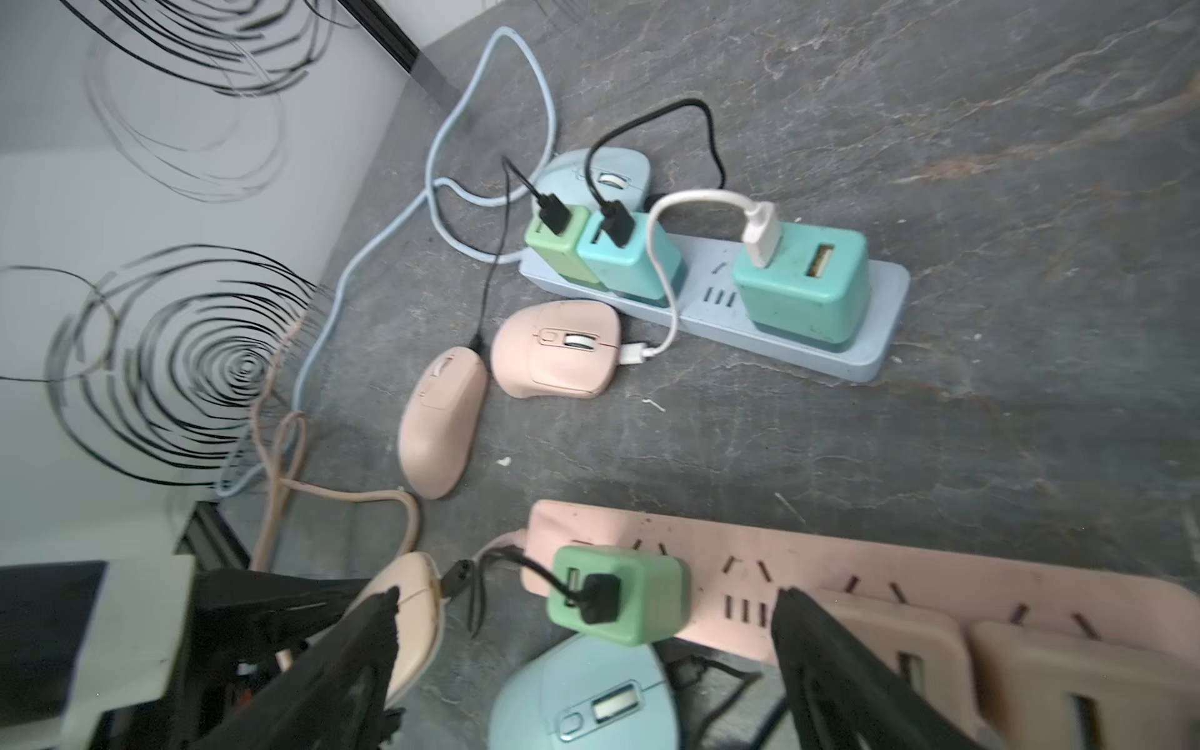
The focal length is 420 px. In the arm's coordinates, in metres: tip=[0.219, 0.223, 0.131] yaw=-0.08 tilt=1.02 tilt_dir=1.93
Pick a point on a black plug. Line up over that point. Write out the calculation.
Black plug: at (601, 600)
Going straight down, the gripper lands at: (727, 596)
Gap right in the image ≈ -0.023 m
Gap up in the image ≈ 0.000 m
Image right, in the arm's axes = (cos(yaw), sin(yaw)) = (cos(-0.08), sin(-0.08)) = (0.997, -0.080)
Image up, in the arm's axes = (-sin(yaw), cos(yaw)) = (0.080, 0.997)
Move = gap right × image right + gap up × image up = -0.023 × (0.997, -0.080) + 0.000 × (0.080, 0.997) = (-0.023, 0.002) m
New position = tip + move = (0.219, 0.223) + (-0.023, 0.002) = (0.196, 0.225) m
Length of the move = √((-0.023)² + 0.002²) = 0.023 m
Lined up before moving (within 0.02 m)? 0.023 ≥ 0.02, so no
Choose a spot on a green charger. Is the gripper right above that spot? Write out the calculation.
Green charger: at (652, 580)
Going straight down, the gripper lands at: (727, 596)
Gap right in the image ≈ -0.014 m
Gap up in the image ≈ 0.006 m
Image right, in the arm's axes = (cos(yaw), sin(yaw)) = (cos(-0.08), sin(-0.08)) = (0.997, -0.080)
Image up, in the arm's axes = (-sin(yaw), cos(yaw)) = (0.080, 0.997)
Move = gap right × image right + gap up × image up = -0.014 × (0.997, -0.080) + 0.006 × (0.080, 0.997) = (-0.013, 0.007) m
New position = tip + move = (0.219, 0.223) + (-0.013, 0.007) = (0.206, 0.230) m
Length of the move = √((-0.013)² + 0.007²) = 0.015 m
Lined up (within 0.02 m)? 0.015 < 0.02, so yes
